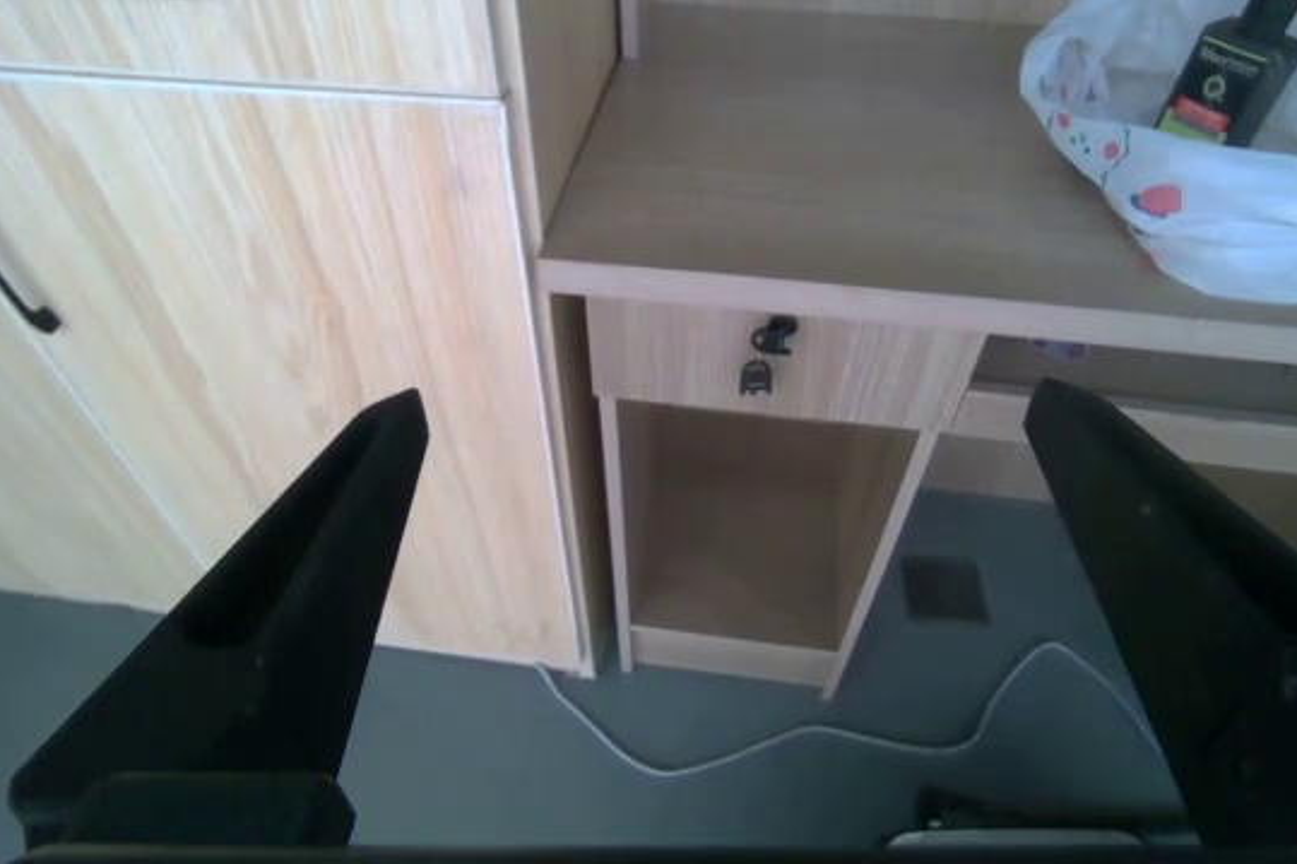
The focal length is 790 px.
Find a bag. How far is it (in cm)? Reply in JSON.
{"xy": [1271, 222], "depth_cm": 49.2}
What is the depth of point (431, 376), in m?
0.663
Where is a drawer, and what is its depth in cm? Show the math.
Position in the image: (867, 374)
Endpoints: (591, 347), (964, 383)
Apparent size = √((964 - 591)² + (383 - 347)²) = 375 px
Real size ≈ 28.9 cm
Depth = focal length × real size / apparent size = 790 × 28.9 / 375 = 60.9 cm
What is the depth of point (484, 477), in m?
0.764
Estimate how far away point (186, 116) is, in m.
0.510
